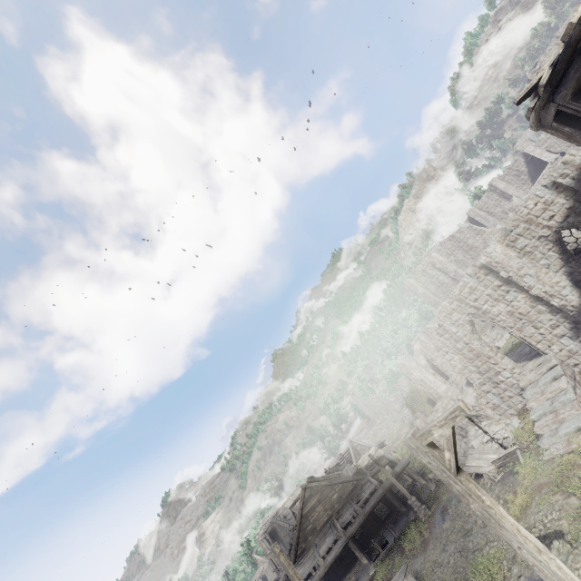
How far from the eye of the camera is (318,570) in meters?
19.7

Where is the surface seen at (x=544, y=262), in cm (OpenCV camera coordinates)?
(1339, -146, 1534)

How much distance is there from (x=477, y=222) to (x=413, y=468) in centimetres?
3377

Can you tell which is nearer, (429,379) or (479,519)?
(479,519)

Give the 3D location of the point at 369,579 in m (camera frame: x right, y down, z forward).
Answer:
(5.23, 19.04, 19.12)

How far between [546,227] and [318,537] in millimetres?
25886

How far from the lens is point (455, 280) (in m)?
37.2

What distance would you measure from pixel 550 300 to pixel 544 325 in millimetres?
1632

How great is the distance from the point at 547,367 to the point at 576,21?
1623cm

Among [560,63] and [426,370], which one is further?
[426,370]

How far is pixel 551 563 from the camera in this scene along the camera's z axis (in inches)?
174

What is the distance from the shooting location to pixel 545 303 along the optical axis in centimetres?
1584

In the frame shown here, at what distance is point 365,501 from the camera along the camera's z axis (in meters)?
23.3

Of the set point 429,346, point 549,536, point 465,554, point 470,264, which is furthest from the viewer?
point 470,264

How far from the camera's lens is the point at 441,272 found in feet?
125

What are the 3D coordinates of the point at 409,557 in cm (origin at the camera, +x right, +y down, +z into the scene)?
(693, 1552, 1686)

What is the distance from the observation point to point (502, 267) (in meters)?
16.3

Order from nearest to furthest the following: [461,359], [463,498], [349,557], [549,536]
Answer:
[463,498] → [549,536] → [461,359] → [349,557]

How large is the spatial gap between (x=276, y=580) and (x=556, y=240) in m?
33.4

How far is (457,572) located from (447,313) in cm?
1314

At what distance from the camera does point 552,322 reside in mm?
15867

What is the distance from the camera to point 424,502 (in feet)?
66.6

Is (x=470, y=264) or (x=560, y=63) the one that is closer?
(x=560, y=63)
